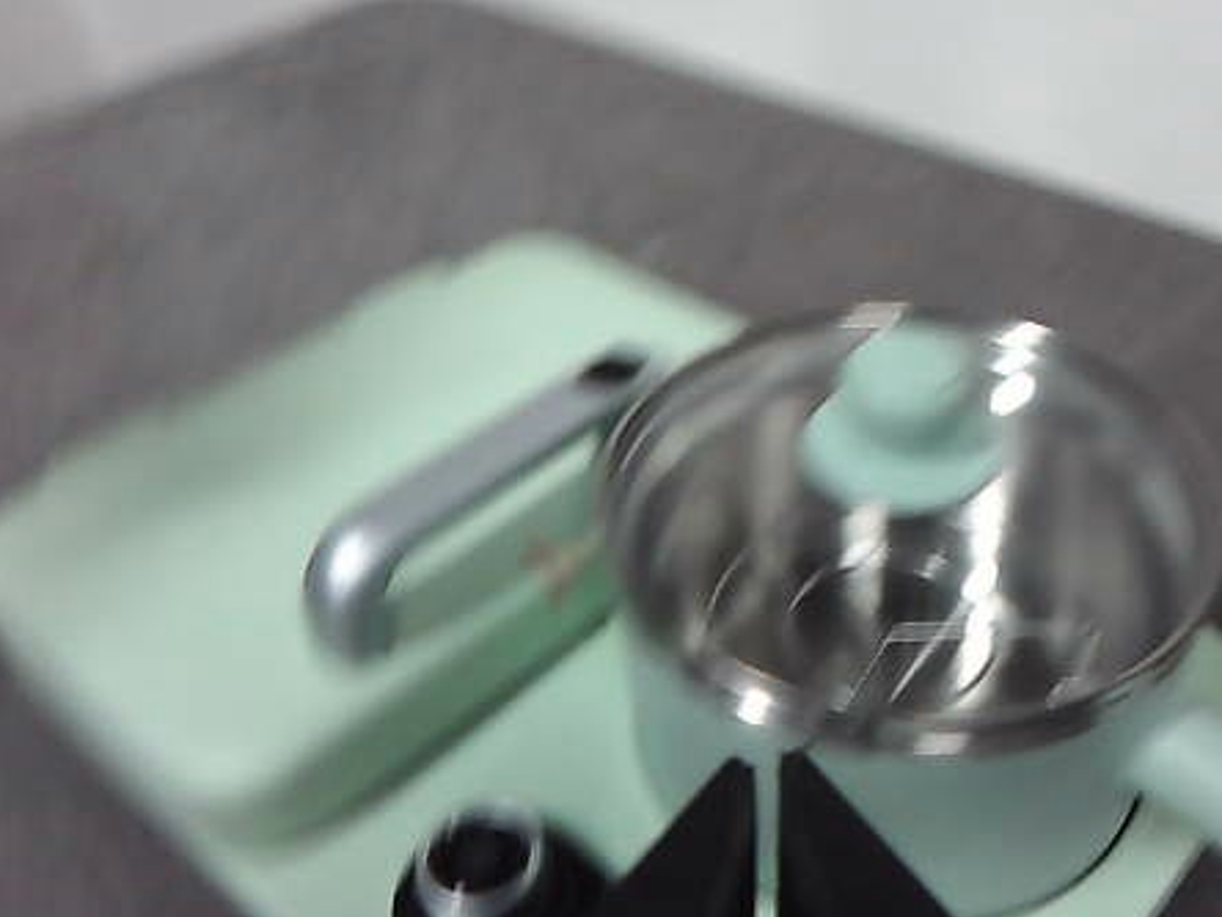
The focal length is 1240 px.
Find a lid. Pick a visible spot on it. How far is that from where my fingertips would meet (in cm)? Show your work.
Where the fingertips would meet: at (769, 798), depth ≈ 12.3 cm
Lid: at (857, 579), depth ≈ 38.1 cm
Ahead = object depth − fingertip depth = 38.1 − 12.3 = 25.8 cm
Right of the fingertips ≈ 2.9 cm
Down from the fingertips ≈ -0.5 cm
Total distance = √(ahead² + right² + down²) = √(25.8² + 2.9² + (-0.5)²) = 26.0 cm
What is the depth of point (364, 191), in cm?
73.7
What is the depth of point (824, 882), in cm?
9.3
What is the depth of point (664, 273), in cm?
66.6
